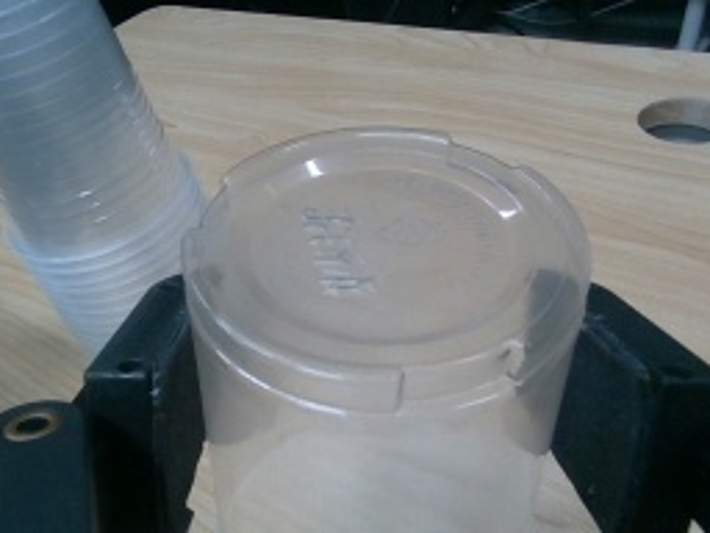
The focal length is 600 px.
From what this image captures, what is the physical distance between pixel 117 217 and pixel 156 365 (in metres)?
0.14

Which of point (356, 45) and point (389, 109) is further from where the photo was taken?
point (356, 45)

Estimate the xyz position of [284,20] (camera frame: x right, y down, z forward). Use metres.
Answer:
(-0.067, -0.231, 0.572)

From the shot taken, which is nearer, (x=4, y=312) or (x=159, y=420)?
(x=159, y=420)

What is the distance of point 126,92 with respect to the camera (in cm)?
18.8

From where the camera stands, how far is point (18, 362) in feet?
0.94

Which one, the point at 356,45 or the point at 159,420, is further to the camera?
the point at 356,45

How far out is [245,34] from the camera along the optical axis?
1.847 feet

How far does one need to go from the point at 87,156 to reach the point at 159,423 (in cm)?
13.6

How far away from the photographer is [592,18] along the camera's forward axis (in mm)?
1799

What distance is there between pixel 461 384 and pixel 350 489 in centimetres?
2.0

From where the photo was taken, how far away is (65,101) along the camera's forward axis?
17.3 cm

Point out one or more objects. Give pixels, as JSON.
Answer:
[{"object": "single clear cup", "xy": [386, 373]}]

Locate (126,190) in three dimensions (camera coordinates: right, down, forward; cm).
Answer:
(-7.5, -2.5, 19.3)

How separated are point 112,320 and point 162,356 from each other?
157 millimetres

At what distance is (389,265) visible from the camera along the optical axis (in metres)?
0.08

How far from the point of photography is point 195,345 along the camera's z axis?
0.266 ft

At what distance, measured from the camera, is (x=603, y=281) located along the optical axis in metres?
0.28
